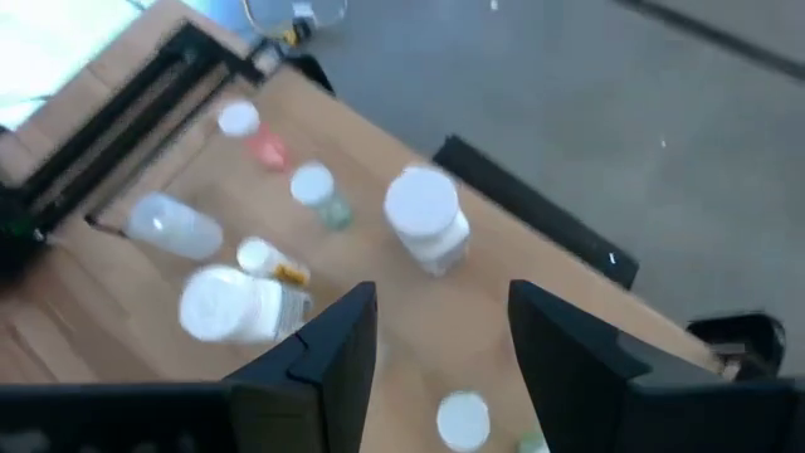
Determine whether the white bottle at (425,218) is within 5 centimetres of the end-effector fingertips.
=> Nope
